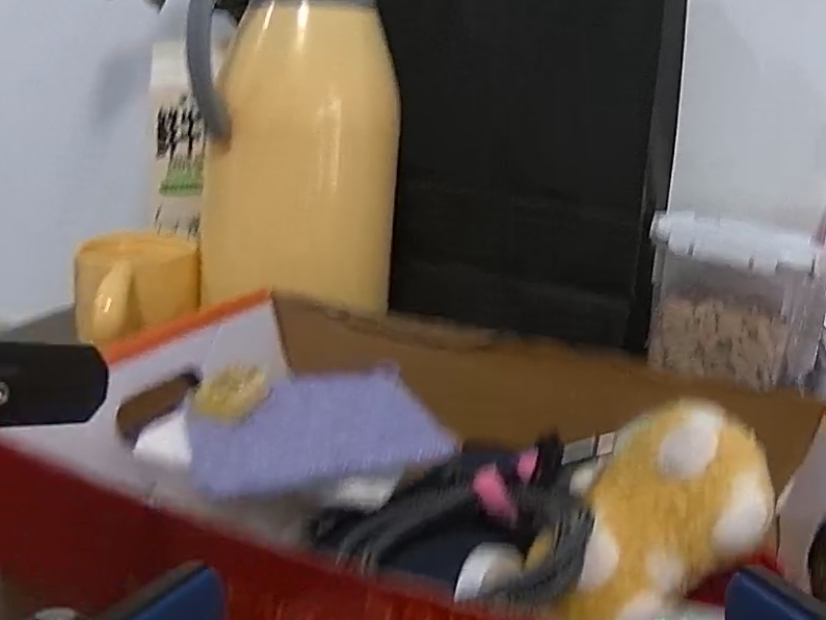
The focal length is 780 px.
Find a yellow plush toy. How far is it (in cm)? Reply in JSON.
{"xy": [681, 498], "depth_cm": 25.1}
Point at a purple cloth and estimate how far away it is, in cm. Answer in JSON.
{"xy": [317, 428], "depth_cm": 30.3}
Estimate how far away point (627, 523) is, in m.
0.25
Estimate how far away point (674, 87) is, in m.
0.55
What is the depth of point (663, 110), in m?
0.52
